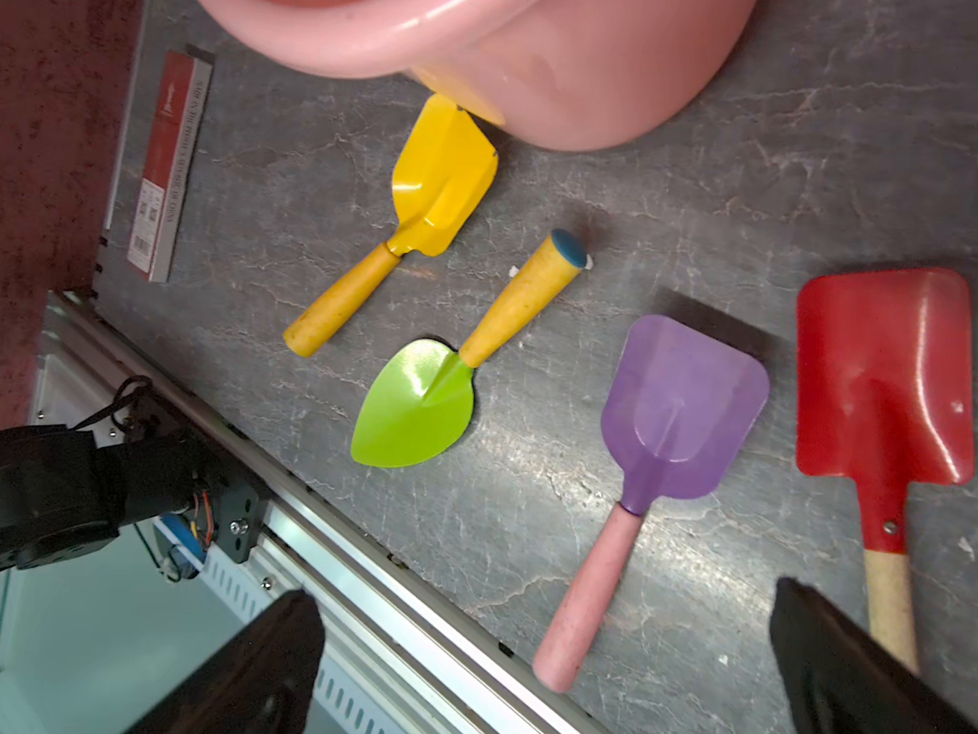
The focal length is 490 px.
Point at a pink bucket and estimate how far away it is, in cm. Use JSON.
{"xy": [571, 22], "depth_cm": 15.0}
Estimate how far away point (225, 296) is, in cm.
43.1
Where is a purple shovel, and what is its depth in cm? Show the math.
Pixel: (686, 399)
Endpoints: (549, 687), (710, 338)
Size in pixels = sqrt((710 - 549)^2 + (687 - 338)^2) = 384 px
Physical size ≈ 19.7 cm
Distance from the camera = focal length * physical size / size in pixels = 490 * 19.7 / 384 = 25.1 cm
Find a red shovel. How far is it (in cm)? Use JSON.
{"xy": [884, 354], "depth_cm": 22.2}
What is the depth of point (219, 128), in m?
0.431
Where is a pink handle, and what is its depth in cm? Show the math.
Pixel: (584, 604)
Endpoints: (546, 685), (627, 511)
Size in pixels = sqrt((627 - 546)^2 + (685 - 511)^2) = 192 px
Physical size ≈ 9.9 cm
Distance from the camera = focal length * physical size / size in pixels = 490 * 9.9 / 192 = 25.3 cm
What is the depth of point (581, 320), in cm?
29.3
